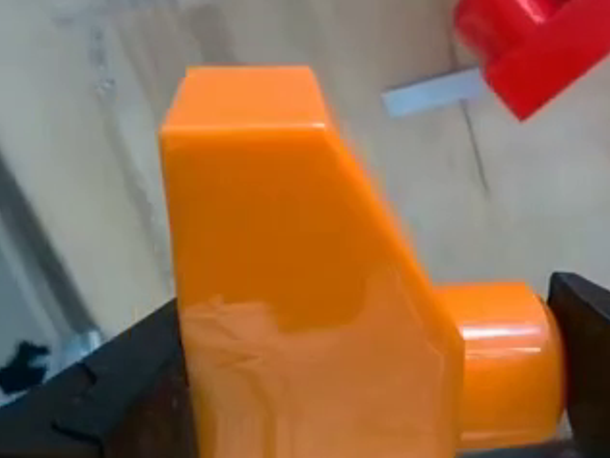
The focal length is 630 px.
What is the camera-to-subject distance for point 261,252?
0.244 feet

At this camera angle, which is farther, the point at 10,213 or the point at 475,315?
the point at 10,213

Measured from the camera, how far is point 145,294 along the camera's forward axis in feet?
0.901

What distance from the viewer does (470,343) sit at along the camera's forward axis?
90 millimetres

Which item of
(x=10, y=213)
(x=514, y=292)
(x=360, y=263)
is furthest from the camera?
(x=10, y=213)

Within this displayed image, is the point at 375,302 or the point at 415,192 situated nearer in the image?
the point at 375,302

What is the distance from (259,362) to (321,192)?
0.079 feet

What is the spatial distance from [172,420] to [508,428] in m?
0.048

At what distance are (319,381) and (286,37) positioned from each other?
0.159m

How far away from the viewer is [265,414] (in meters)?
0.084

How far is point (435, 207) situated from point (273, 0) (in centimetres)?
9.4

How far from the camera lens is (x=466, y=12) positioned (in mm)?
184

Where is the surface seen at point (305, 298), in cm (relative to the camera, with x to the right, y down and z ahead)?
(0.0, 0.8, 7.7)

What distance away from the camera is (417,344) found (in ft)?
0.268

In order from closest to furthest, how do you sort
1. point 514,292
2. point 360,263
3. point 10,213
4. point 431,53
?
point 360,263
point 514,292
point 431,53
point 10,213

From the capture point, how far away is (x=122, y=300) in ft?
0.911

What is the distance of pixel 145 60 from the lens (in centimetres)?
22.9

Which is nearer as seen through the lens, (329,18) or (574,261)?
(329,18)

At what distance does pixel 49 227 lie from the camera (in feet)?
0.878

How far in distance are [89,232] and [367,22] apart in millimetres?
142

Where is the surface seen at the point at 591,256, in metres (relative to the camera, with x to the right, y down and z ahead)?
(0.108, 0.010, 0.233)

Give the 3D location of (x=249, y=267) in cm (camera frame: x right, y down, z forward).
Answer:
(-0.6, 0.4, 7.5)
